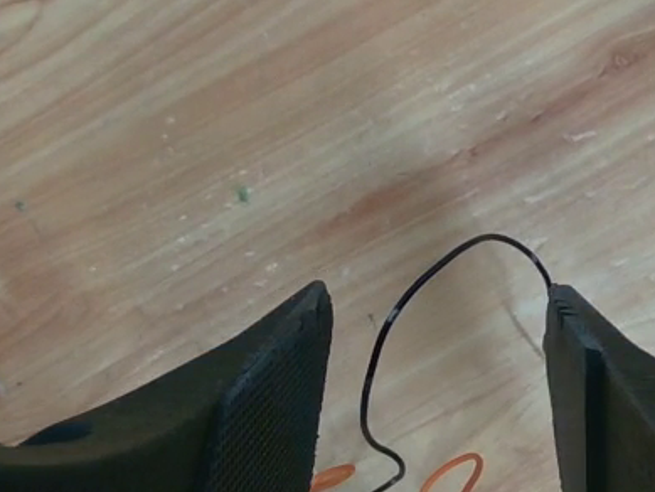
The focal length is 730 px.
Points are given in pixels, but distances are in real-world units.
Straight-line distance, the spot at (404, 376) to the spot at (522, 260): 2.0 in.
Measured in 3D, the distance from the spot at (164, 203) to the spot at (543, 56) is 4.9 in.
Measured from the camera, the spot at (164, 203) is 9.1 in away.
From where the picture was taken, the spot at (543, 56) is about 8.4 in away.
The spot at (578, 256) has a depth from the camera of 8.3 in.
